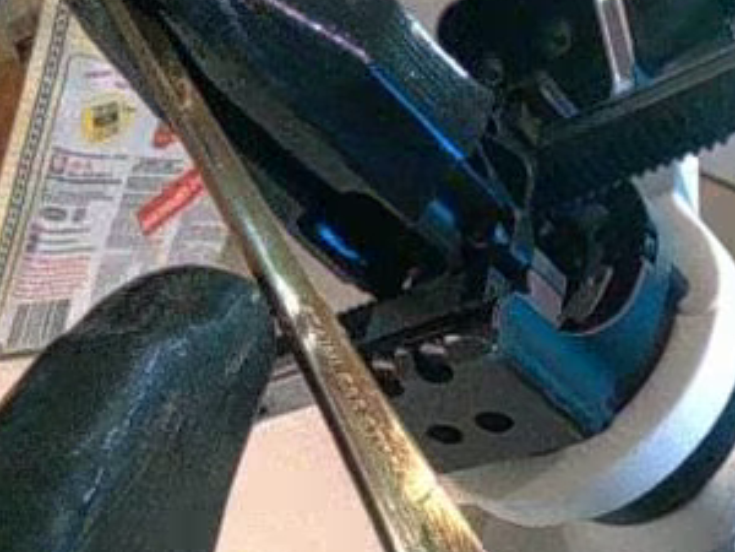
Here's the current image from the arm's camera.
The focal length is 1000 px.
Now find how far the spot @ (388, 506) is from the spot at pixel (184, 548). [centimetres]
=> Around 1.9 cm
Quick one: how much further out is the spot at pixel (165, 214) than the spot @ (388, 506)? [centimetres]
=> Around 39.2 cm
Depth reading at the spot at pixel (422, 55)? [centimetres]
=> Around 12.1 cm
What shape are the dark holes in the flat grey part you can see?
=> Round or oval.
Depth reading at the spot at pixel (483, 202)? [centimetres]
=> Around 13.1 cm
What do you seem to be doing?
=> I seem to be holding or handling a long, shiny metal bar.
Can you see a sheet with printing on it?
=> Yes, on the left.
